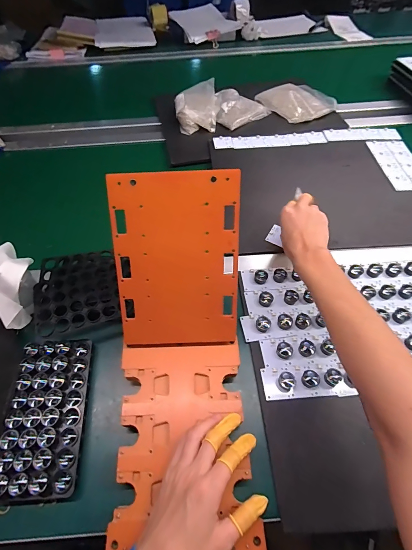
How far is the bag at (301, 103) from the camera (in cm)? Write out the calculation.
Endpoints: (254, 97), (336, 104)
Actual size ≈ 23.2 cm
Size in pixels = √((336 − 254)² + (104 − 97)²) = 82 px
Focal length ≈ 290 px
Distance from the camera = focal length × actual size ÷ size in pixels = 290 × 23.2 ÷ 82 = 82.0 cm
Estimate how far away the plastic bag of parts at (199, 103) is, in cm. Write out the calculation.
Endpoints: (212, 77), (212, 132)
Actual size ≈ 15.1 cm
Size in pixels = 132 − 77 = 55 px
Distance from the camera = focal length × actual size ÷ size in pixels = 290 × 15.1 ÷ 55 = 79.6 cm
